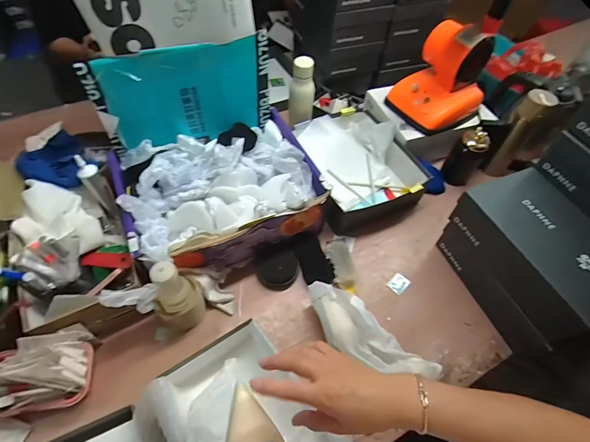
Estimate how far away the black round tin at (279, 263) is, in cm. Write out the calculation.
Edge pixels: (280, 241), (280, 291)
Physical size ≈ 10.8 cm
Size in pixels = 291 − 241 = 50 px
Focal length ≈ 340 px
Distance from the camera = focal length × physical size ÷ size in pixels = 340 × 10.8 ÷ 50 = 73.4 cm
